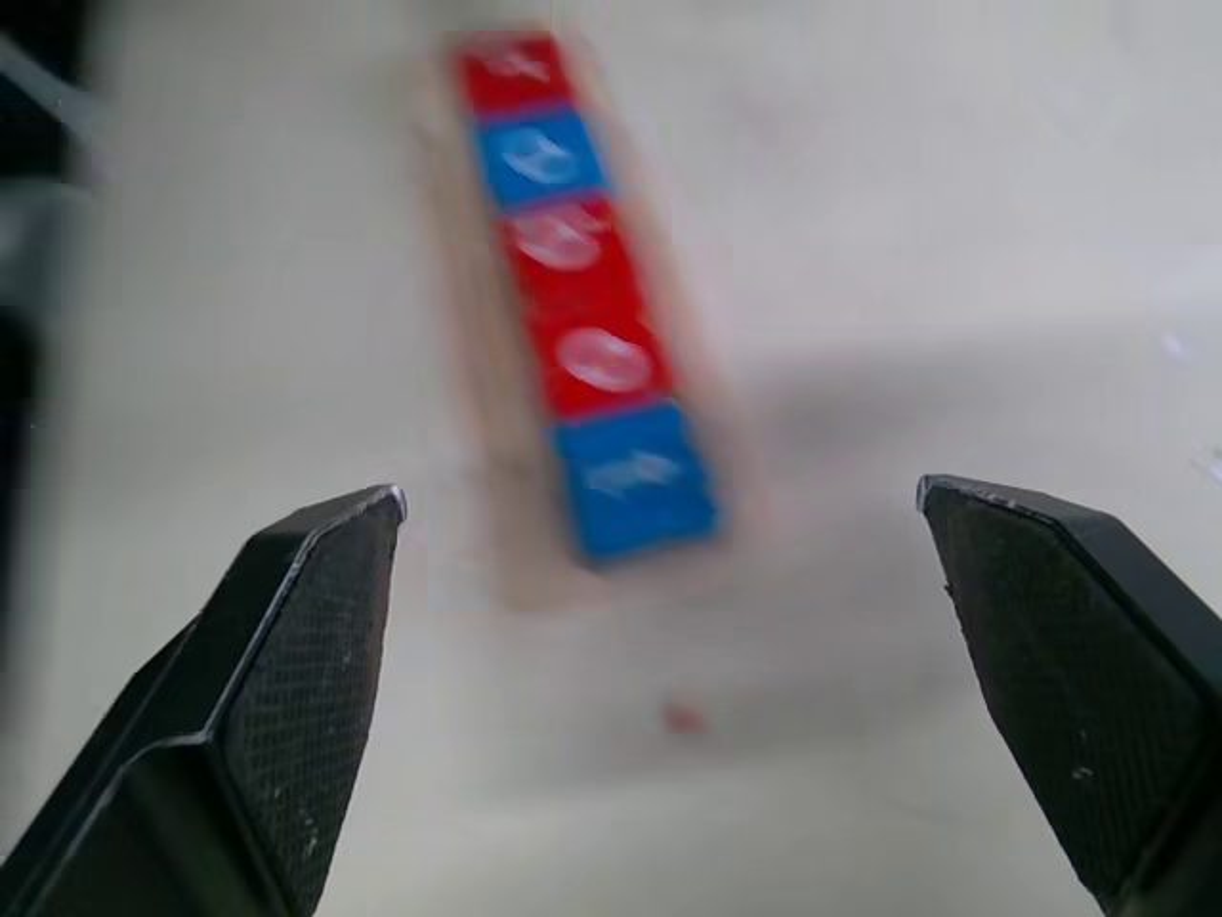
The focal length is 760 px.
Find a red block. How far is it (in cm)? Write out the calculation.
Position in the image: (510, 75)
Edges: (463, 82), (561, 62)
Apparent size = sqrt((561 - 463)**2 + (82 - 62)**2) = 100 px
Physical size ~ 2.6 cm
Depth = focal length * physical size / apparent size = 760 * 2.6 / 100 = 19.8 cm
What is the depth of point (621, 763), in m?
0.15
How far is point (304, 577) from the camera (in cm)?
7.0
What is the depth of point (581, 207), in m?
0.18
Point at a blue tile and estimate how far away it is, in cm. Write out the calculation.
Position in the image: (638, 486)
Edges: (567, 495), (703, 465)
Apparent size = sqrt((703 - 567)**2 + (495 - 465)**2) = 139 px
Physical size ~ 2.9 cm
Depth = focal length * physical size / apparent size = 760 * 2.9 / 139 = 15.9 cm
